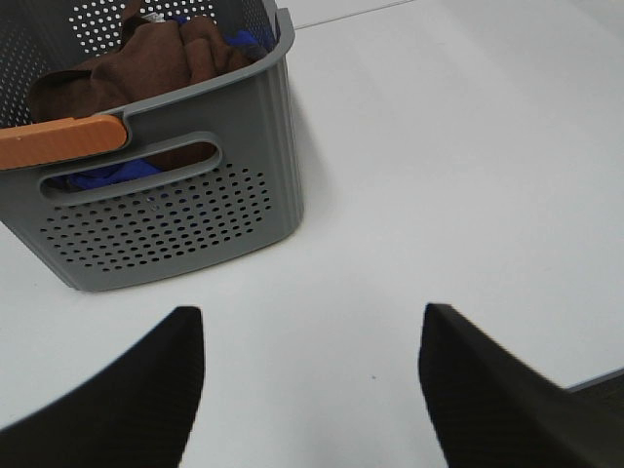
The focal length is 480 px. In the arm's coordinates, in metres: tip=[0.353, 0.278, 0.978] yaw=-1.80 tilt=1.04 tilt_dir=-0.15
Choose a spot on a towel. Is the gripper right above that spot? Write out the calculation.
Towel: at (147, 59)
Where the gripper would land: below the picture
Error right in the picture ≈ -0.153 m
Error up in the picture ≈ 0.314 m
Picture right, in the arm's axes = (cos(yaw), sin(yaw)) = (cos(-1.80), sin(-1.80)) = (-0.227, -0.974)
Picture up, in the arm's axes = (-sin(yaw), cos(yaw)) = (0.974, -0.227)
Move = error right · picture right + error up · picture up = -0.153 · (-0.227, -0.974) + 0.314 · (0.974, -0.227) = (0.341, 0.078) m
New position = tip + move = (0.353, 0.278) + (0.341, 0.078) = (0.694, 0.356) m
Length of the move = √(0.341² + 0.078²) = 0.350 m
Lined up (within 0.02 m)? 0.350 ≥ 0.02, so no
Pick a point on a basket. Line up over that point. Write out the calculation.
Basket: at (175, 223)
Where the gripper would land: below the picture
Error right in the picture ≈ -0.125 m
Error up in the picture ≈ 0.180 m
Picture right, in the arm's axes = (cos(yaw), sin(yaw)) = (cos(-1.80), sin(-1.80)) = (-0.227, -0.974)
Picture up, in the arm's axes = (-sin(yaw), cos(yaw)) = (0.974, -0.227)
Move = error right · picture right + error up · picture up = -0.125 · (-0.227, -0.974) + 0.180 · (0.974, -0.227) = (0.204, 0.081) m
New position = tip + move = (0.353, 0.278) + (0.204, 0.081) = (0.557, 0.359) m
Length of the move = √(0.204² + 0.081²) = 0.219 m
Already lined up (within 0.02 m)? 0.219 ≥ 0.02, so no
